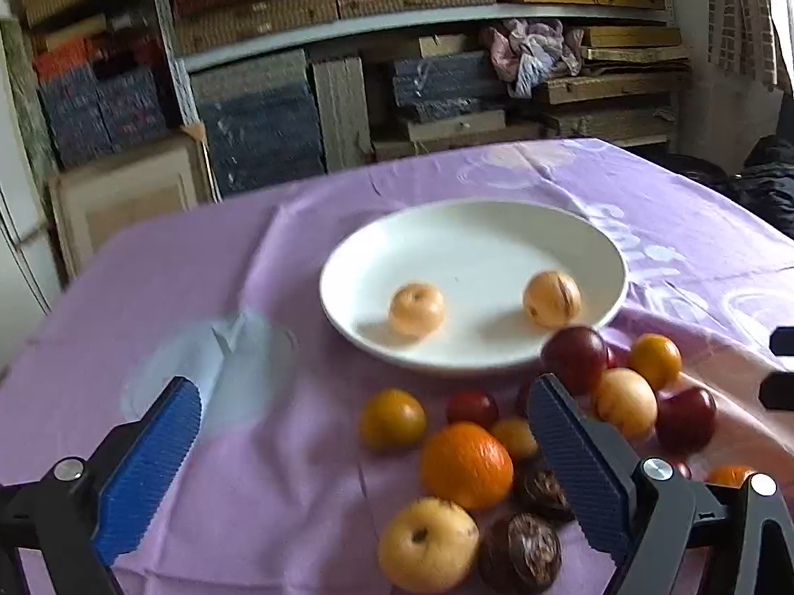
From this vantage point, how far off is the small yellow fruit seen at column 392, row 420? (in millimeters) 226
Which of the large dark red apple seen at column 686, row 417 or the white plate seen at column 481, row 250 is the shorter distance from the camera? large dark red apple
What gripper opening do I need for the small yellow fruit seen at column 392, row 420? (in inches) 1.5
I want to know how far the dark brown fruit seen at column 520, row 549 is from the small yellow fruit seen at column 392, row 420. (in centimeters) 10.3
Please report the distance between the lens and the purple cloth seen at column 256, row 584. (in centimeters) 17.0
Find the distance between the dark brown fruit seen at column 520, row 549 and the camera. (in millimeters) 143
